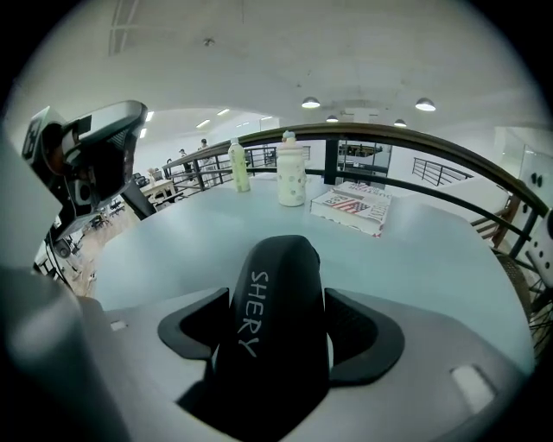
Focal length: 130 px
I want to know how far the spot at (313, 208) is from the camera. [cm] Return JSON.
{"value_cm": 32.3}
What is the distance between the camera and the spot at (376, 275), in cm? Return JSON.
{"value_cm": 16.4}
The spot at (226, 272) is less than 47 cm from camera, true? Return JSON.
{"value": true}
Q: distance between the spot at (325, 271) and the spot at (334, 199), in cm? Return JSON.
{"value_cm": 19.6}
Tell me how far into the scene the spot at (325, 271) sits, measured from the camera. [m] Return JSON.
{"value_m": 0.186}
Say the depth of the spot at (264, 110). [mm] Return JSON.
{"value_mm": 3503}
